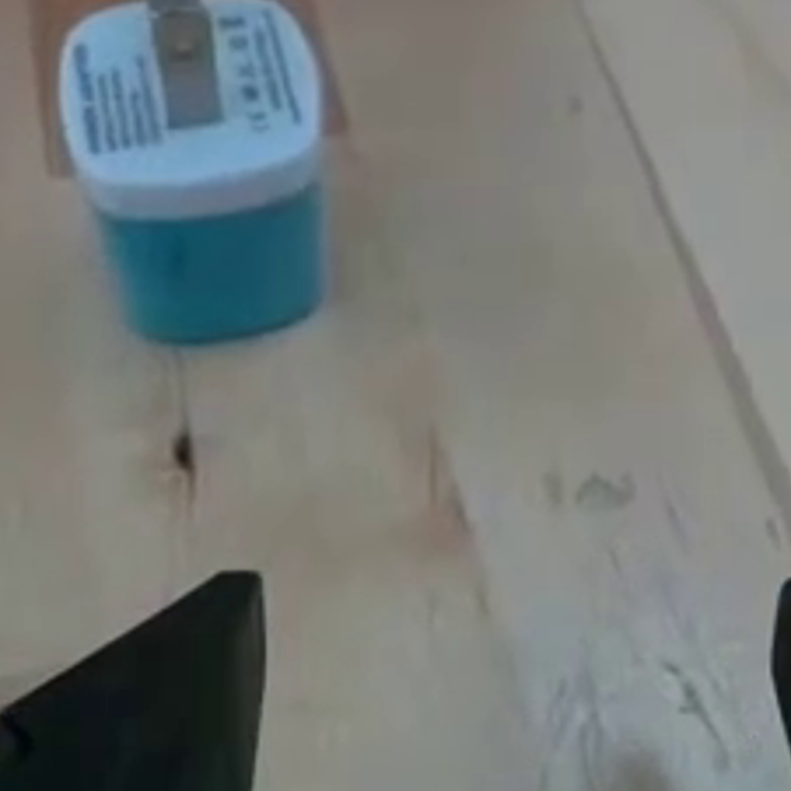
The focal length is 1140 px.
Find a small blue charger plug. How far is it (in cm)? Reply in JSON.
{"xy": [201, 162], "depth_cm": 12.9}
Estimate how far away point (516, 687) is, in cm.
13.6
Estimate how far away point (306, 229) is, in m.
0.143
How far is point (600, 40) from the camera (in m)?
0.188
